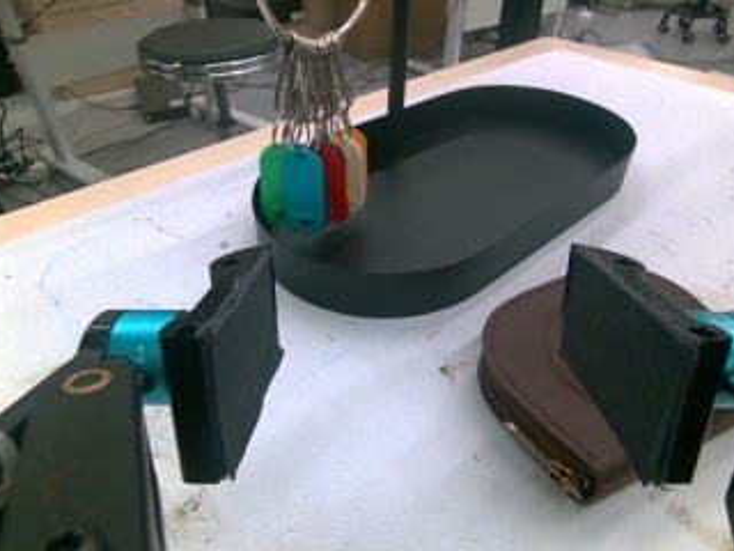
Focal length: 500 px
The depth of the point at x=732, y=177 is 364 millimetres.
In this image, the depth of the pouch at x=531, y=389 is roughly 188 millimetres.
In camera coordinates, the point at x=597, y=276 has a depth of 97 millimetres.
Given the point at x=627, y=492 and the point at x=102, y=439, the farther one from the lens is the point at x=627, y=492.
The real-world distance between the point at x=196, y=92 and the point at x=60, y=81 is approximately 562 millimetres.
